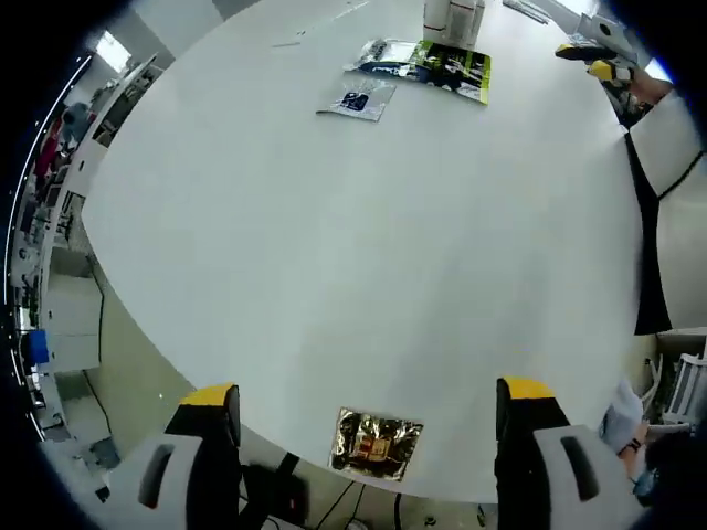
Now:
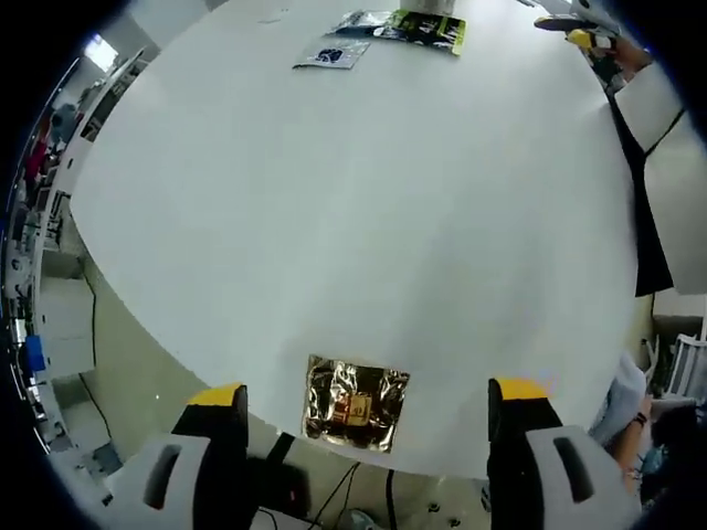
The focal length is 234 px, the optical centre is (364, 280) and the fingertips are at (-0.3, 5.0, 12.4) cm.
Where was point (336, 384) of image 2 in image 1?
[362, 432]
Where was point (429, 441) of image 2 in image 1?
[434, 471]
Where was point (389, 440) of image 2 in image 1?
[401, 471]
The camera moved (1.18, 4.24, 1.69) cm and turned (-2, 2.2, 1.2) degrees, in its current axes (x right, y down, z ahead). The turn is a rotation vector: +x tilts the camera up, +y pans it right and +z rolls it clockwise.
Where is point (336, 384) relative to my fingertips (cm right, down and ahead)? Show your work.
Match in image 1: (362, 432)
Lens distortion: too large to triangulate
Depth by eye ≈ 13.6 cm
Right of the camera ≈ -1.7 cm
Down from the camera ≈ 6.6 cm
Offset = (right, down, depth) - fingertips = (-1.7, 6.6, 13.6) - (-0.3, 5.0, 12.4) = (-1.4, 1.6, 1.2) cm
Between the fingers? maybe
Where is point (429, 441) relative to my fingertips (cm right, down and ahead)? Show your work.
Match in image 1: (434, 471)
Lens distortion: too large to triangulate
Depth by eye ≈ 13.2 cm
Right of the camera ≈ 4.6 cm
Down from the camera ≈ 11.4 cm
Offset = (right, down, depth) - fingertips = (4.6, 11.4, 13.2) - (-0.3, 5.0, 12.4) = (4.9, 6.4, 0.8) cm
Between the fingers? no
